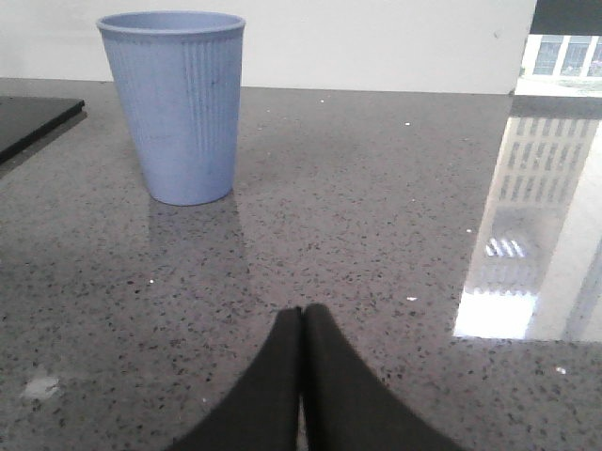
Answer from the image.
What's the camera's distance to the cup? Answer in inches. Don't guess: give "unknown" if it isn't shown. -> 10.0 inches
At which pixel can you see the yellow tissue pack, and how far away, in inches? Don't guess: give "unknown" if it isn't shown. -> unknown
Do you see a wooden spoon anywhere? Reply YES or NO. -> NO
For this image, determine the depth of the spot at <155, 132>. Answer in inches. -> 10.4 inches
